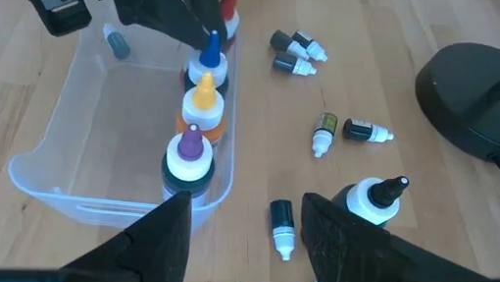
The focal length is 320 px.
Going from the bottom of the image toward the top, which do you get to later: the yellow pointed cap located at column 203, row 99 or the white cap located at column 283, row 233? The yellow pointed cap.
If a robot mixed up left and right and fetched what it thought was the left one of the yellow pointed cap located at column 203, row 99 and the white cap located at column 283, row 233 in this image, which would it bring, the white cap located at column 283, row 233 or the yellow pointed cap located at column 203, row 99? The white cap.
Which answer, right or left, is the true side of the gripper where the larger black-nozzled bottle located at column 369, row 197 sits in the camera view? Right.
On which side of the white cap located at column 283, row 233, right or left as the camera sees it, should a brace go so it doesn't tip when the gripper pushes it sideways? Right.
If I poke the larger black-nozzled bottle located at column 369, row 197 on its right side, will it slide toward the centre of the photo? Yes.
